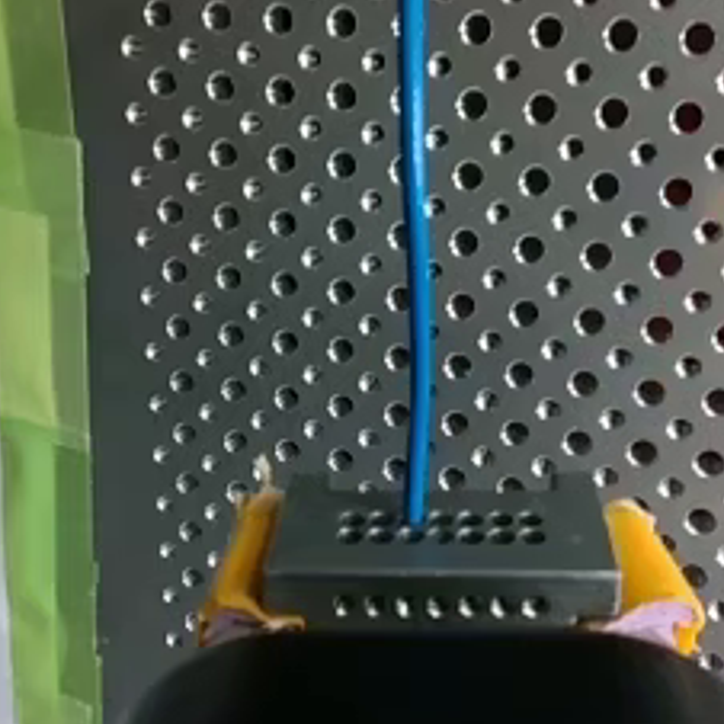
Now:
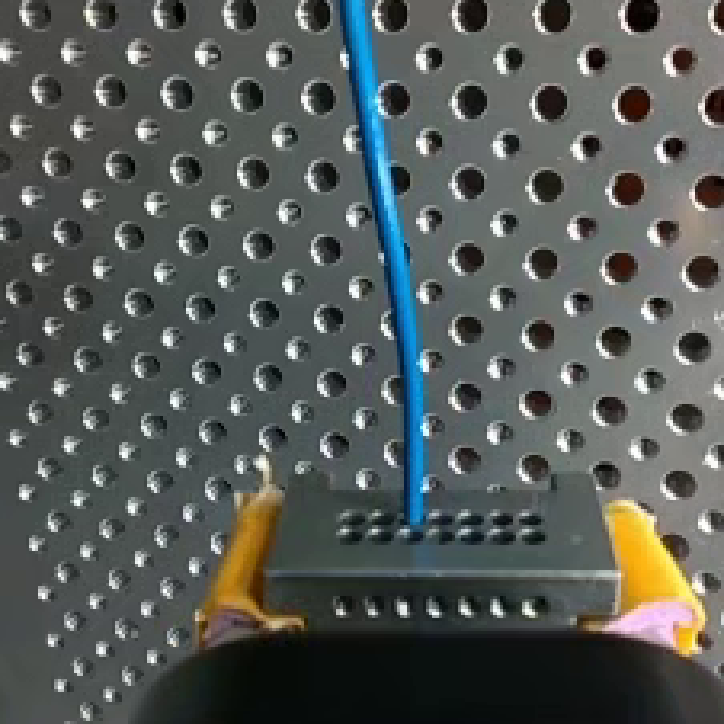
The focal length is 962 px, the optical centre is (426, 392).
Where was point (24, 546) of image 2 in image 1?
[155, 552]
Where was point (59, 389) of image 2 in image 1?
[204, 413]
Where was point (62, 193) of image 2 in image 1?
[226, 244]
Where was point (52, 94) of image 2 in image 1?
[226, 157]
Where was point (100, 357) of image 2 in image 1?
[245, 388]
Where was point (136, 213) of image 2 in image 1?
[291, 264]
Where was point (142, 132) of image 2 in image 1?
[304, 196]
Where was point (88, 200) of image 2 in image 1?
[249, 250]
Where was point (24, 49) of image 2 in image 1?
[206, 118]
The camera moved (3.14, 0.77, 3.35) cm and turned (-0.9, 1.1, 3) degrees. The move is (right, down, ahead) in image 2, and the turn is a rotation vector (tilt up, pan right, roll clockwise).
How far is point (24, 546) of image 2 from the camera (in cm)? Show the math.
Match in image 1: (155, 552)
Lens distortion: small
With the camera's turn undone = (155, 552) rotated by (0.9, -1.1, -3) degrees = (144, 552)
Disparity in x = 144 - 24 = 120 px
Pixels from centre = 144 - 426 = -282 px
Depth = (focal length * move right - pixels from centre * move ahead) / disparity = (962 * 3.14 - (-282) * 3.35) / 120 = (3020.68 - (-944.7)) / 120 = 3965.38 / 120 = 33.0 cm
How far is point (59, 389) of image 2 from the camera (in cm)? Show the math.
Match in image 1: (204, 413)
Lens distortion: small
With the camera's turn undone = (204, 413) rotated by (0.9, -1.1, -3) degrees = (186, 410)
Disparity in x = 186 - 59 = 127 px
Pixels from centre = 186 - 426 = -240 px
Depth = (focal length * move right - pixels from centre * move ahead) / disparity = (962 * 3.14 - (-240) * 3.35) / 127 = (3020.68 - (-804)) / 127 = 3824.68 / 127 = 30.1 cm
